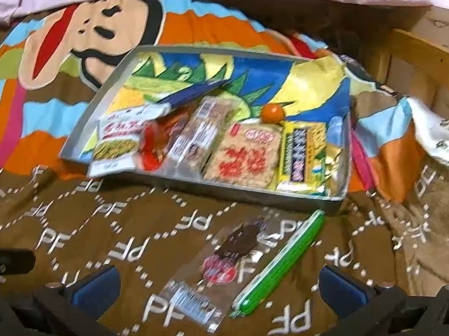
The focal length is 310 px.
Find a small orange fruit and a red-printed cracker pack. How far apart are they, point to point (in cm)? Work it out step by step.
Small orange fruit: at (273, 112), depth: about 37.7 cm
Red-printed cracker pack: at (245, 158), depth: about 34.5 cm
Offset in the image plane: about 7.4 cm
Depth offset = 37.7 - 34.5 = 3.2 cm
Straight-line distance = sqrt(offset in the image plane^2 + depth offset^2) = sqrt(7.4^2 + 3.2^2) = 8.1 cm
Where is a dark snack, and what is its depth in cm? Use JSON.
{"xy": [220, 262], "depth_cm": 26.3}
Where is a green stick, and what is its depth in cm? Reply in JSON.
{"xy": [280, 265], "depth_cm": 24.8}
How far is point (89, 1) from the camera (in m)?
0.554
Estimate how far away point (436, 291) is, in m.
0.174
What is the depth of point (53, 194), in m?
0.350
